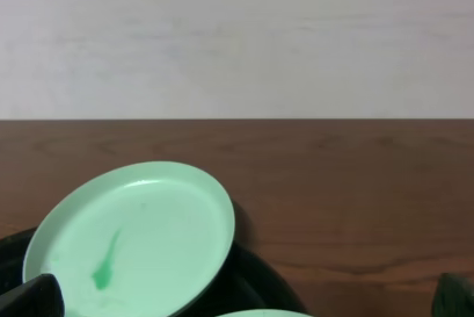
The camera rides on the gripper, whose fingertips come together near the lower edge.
- How much do the fingers need to go left or right to get in line with the back plate at (131, 246)?
A: 10 centimeters to the right B: 10 centimeters to the left
- B: 10 centimeters to the left
- How far in front of the end effector tip, along its axis, is the back plate at (131, 246)?
A: 10 centimeters B: 20 centimeters
- B: 20 centimeters
